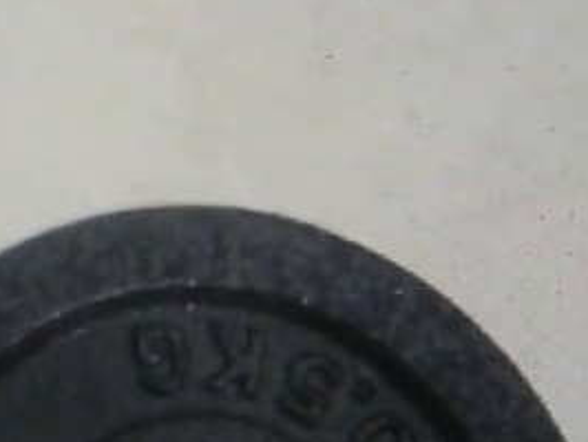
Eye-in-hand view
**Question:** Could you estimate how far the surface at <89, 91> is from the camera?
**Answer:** Around 51.4 centimetres.

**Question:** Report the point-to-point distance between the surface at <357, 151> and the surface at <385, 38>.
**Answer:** Around 4.8 centimetres.

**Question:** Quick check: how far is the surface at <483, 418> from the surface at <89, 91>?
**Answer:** Around 41.7 centimetres.

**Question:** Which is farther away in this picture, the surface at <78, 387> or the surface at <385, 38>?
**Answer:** The surface at <385, 38>.

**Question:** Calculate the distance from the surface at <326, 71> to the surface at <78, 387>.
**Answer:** Around 33.5 centimetres.

